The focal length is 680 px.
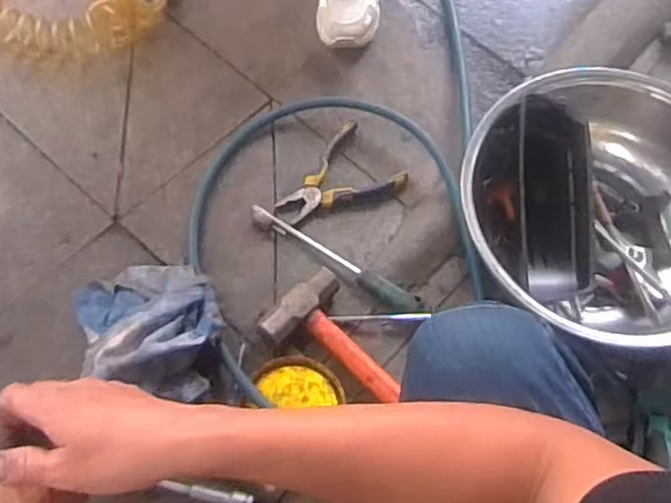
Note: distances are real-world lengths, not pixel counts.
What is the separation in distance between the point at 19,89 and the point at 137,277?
371 millimetres

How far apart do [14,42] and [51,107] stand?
12.1cm

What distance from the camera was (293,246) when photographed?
0.93 metres

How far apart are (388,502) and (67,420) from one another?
20.3cm

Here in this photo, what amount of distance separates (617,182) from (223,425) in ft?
2.53

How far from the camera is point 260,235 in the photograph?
3.047 ft

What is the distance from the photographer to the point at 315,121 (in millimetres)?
1020

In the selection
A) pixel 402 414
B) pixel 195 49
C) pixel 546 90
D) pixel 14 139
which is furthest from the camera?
pixel 195 49

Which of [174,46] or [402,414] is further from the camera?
[174,46]

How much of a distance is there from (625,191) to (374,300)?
40.5 cm

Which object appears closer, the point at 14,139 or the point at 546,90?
the point at 546,90

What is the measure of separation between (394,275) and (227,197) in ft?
0.84

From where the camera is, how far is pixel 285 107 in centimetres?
103.3

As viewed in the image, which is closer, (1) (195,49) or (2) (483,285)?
(2) (483,285)

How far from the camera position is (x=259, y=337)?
2.815ft

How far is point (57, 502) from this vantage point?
0.45m

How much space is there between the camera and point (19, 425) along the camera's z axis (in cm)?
42.7

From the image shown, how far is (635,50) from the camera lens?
108.1cm

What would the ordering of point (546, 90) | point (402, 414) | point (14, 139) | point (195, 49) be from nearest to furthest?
point (402, 414) < point (546, 90) < point (14, 139) < point (195, 49)

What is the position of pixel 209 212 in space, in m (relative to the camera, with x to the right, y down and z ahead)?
(-0.173, -0.053, 0.935)

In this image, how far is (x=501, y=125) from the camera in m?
0.95

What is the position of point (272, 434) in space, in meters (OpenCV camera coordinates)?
(-0.038, 0.111, 0.413)

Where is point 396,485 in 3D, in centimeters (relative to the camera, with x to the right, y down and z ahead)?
(3.7, 14.0, 40.8)
